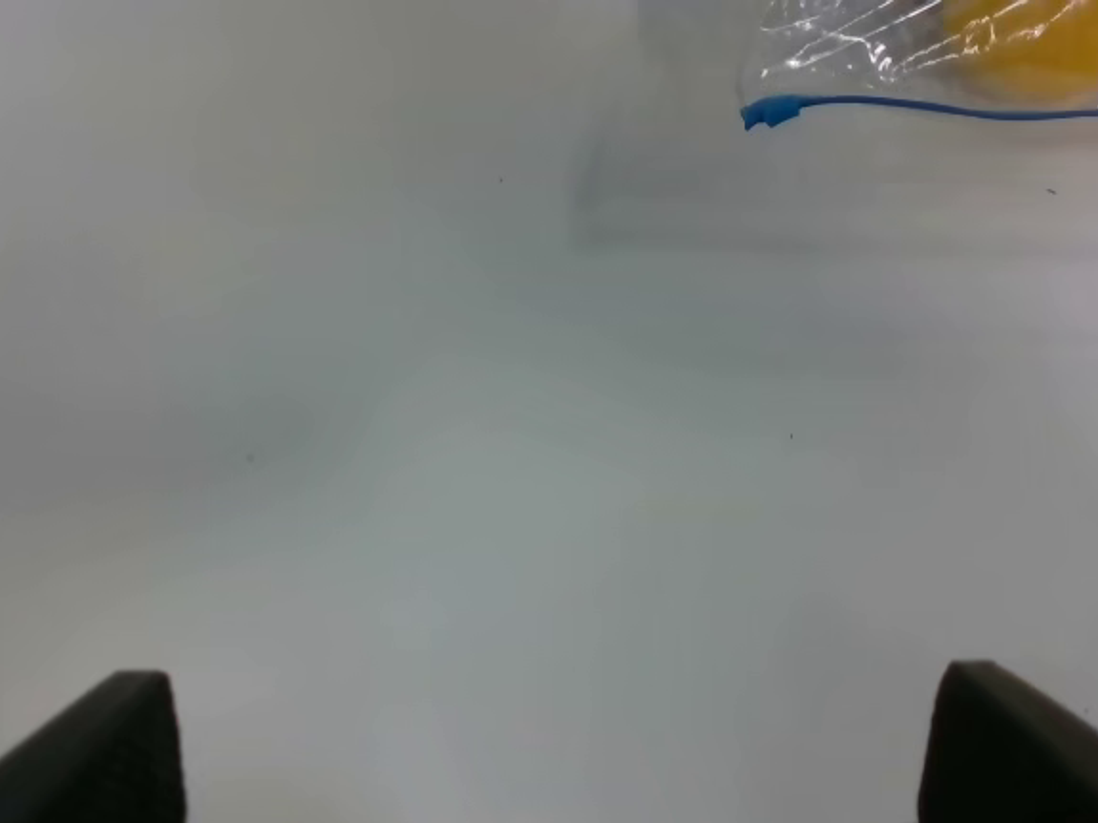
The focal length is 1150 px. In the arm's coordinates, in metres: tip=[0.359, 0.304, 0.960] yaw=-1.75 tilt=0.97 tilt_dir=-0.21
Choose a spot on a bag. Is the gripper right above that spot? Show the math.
Bag: at (976, 58)
Where the gripper would land: below the image
Error right in the image ≈ 0.189 m
Error up in the image ≈ 0.350 m
Image right, in the arm's axes = (cos(yaw), sin(yaw)) = (cos(-1.75), sin(-1.75)) = (-0.178, -0.984)
Image up, in the arm's axes = (-sin(yaw), cos(yaw)) = (0.984, -0.178)
Move = error right × image right + error up × image up = 0.189 × (-0.178, -0.984) + 0.350 × (0.984, -0.178) = (0.311, -0.248) m
Goal = tip + move = (0.359, 0.304) + (0.311, -0.248) = (0.670, 0.056) m
Length of the move = √(0.311² + (-0.248)²) = 0.398 m
Lined up (within 0.02 m)? 0.398 ≥ 0.02, so no
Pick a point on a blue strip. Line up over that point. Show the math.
Blue strip: at (772, 109)
Where the gripper would land: below the image
Error right in the image ≈ 0.105 m
Error up in the image ≈ 0.324 m
Image right, in the arm's axes = (cos(yaw), sin(yaw)) = (cos(-1.75), sin(-1.75)) = (-0.178, -0.984)
Image up, in the arm's axes = (-sin(yaw), cos(yaw)) = (0.984, -0.178)
Move = error right × image right + error up × image up = 0.105 × (-0.178, -0.984) + 0.324 × (0.984, -0.178) = (0.300, -0.161) m
Goal = tip + move = (0.359, 0.304) + (0.300, -0.161) = (0.659, 0.143) m
Length of the move = √(0.300² + (-0.161)²) = 0.340 m
Lined up before the move (within 0.02 m)? 0.340 ≥ 0.02, so no
